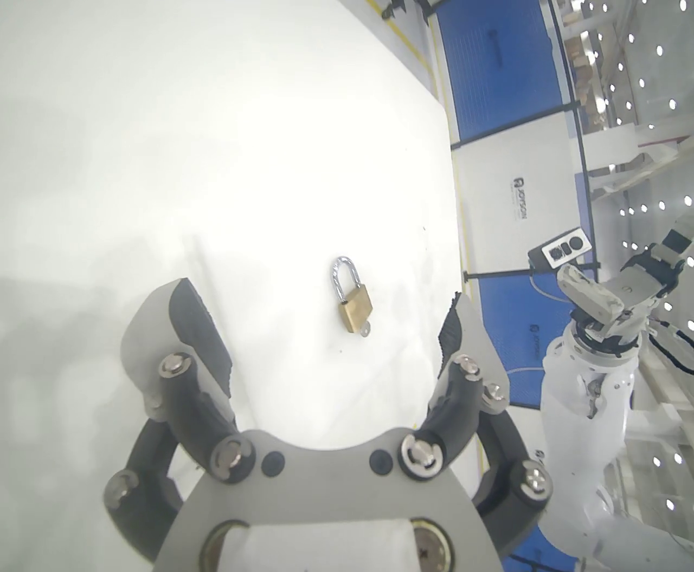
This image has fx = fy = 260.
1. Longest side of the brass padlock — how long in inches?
close to 3.6 inches
